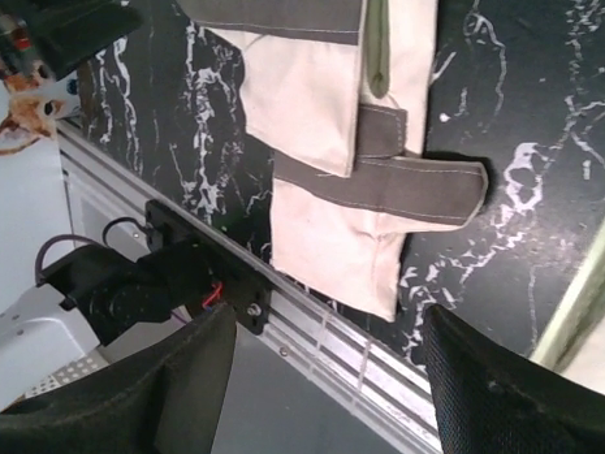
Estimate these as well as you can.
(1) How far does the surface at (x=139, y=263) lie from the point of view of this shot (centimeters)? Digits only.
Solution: 51.5
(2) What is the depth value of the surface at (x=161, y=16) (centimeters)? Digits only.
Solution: 48.6
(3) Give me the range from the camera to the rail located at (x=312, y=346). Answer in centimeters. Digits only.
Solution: 48.5
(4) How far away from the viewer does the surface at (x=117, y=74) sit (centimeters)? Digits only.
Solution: 57.1
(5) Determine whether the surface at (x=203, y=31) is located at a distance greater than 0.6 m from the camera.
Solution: No
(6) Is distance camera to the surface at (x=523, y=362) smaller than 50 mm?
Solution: No
